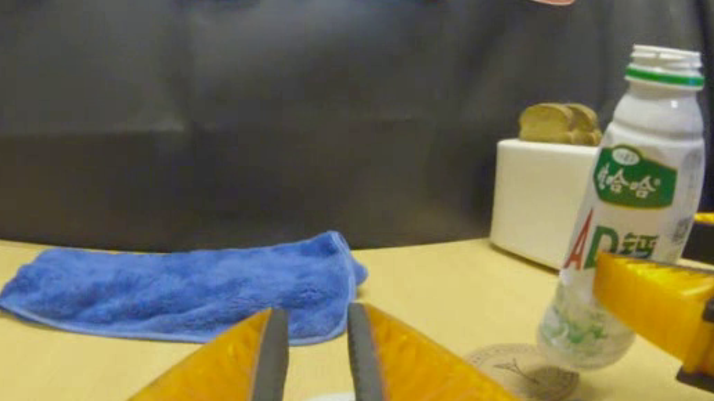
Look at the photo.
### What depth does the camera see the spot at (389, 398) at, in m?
0.097 metres

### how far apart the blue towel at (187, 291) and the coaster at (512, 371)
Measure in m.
0.295 metres

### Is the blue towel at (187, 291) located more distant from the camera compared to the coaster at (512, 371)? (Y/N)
Y

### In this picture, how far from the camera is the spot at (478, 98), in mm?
605 millimetres

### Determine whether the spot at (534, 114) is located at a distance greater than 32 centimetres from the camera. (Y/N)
Y

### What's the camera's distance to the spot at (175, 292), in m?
0.383 metres

